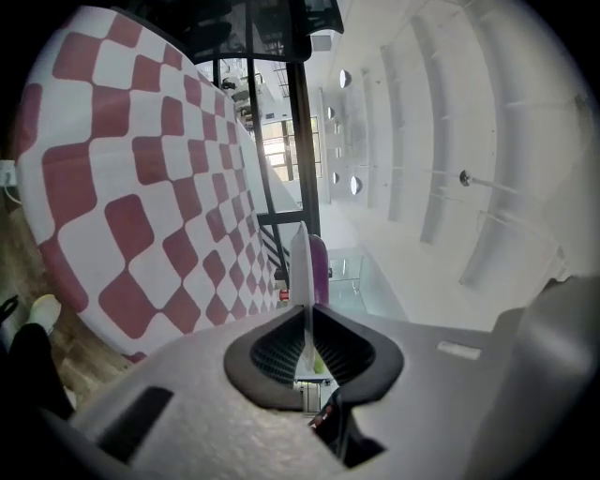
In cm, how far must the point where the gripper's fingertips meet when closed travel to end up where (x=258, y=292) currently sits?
58.2

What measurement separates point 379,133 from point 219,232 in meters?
5.766

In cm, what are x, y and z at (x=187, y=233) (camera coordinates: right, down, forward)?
(-25.5, -1.0, 26.7)

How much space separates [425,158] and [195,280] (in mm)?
4541

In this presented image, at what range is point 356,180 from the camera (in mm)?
4020

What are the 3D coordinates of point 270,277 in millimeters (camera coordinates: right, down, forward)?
(-185, 233, 801)

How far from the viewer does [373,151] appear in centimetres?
448.1

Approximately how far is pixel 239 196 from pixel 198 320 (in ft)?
1.437

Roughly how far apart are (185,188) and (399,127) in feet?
17.559

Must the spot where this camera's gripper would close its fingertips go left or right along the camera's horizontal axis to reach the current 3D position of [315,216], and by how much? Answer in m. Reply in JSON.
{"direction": "right", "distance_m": 0.063}

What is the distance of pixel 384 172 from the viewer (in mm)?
4220

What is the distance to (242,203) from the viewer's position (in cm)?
53.7

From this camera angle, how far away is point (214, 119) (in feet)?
1.077

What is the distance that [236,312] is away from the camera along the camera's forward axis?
0.423m

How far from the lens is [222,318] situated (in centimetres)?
34.6

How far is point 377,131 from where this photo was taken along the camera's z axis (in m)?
3.930

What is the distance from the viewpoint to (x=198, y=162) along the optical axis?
11.52 inches

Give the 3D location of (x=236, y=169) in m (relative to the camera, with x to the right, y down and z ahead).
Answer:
(-0.255, -0.270, 0.493)

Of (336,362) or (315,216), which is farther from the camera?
(315,216)

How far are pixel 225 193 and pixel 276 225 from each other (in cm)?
40.4

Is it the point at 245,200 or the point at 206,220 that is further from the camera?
the point at 245,200

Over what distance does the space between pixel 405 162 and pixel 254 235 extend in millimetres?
4700

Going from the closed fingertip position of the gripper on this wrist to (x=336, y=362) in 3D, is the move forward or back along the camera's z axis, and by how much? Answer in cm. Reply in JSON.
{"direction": "back", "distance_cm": 3.2}

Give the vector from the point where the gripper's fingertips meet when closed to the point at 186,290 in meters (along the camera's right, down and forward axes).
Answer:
(-0.255, 0.057, 0.133)

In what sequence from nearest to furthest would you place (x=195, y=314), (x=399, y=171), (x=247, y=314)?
1. (x=195, y=314)
2. (x=247, y=314)
3. (x=399, y=171)

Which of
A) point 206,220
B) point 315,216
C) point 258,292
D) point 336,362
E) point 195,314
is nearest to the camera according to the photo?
point 336,362

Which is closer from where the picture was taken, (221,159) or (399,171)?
(221,159)
